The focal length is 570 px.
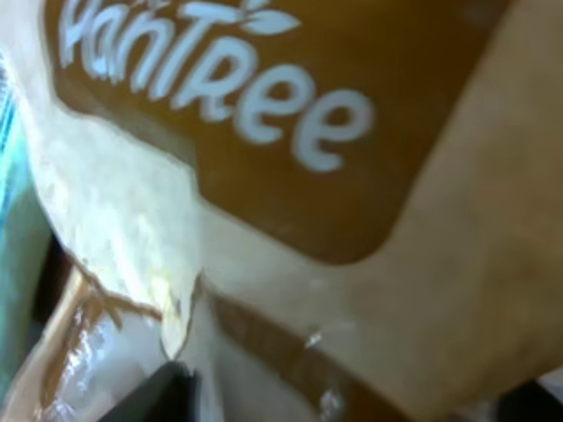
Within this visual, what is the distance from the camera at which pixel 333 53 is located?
0.062 meters

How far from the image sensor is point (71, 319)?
5.89 inches

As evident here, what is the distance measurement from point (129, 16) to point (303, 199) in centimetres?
3.6

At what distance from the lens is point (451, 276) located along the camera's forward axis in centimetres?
6.1

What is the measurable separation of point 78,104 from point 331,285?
1.84 inches

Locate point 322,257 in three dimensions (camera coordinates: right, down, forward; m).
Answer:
(0.005, 0.005, 0.061)

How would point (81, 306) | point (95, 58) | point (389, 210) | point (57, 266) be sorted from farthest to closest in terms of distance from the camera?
1. point (57, 266)
2. point (81, 306)
3. point (95, 58)
4. point (389, 210)

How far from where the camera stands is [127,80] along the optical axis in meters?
0.075

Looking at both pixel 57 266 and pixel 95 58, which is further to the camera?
pixel 57 266

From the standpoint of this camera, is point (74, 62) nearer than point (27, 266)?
Yes

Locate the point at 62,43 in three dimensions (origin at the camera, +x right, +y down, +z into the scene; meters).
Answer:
(-0.031, -0.024, 0.085)

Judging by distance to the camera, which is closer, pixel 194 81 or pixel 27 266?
pixel 194 81

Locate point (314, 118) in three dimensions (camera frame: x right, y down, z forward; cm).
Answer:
(0.4, -1.0, 6.2)

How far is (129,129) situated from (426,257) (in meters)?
0.042

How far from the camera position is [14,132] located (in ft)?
0.465

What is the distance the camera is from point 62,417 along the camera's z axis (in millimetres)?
157

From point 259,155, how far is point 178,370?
0.144 ft

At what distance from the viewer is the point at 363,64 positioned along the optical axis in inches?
2.39

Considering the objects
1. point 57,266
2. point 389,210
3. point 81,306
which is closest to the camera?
point 389,210

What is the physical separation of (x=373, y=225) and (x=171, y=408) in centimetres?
4.6

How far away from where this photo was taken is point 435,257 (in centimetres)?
6.0

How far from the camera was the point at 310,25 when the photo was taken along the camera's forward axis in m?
0.063

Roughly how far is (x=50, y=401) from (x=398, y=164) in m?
0.132
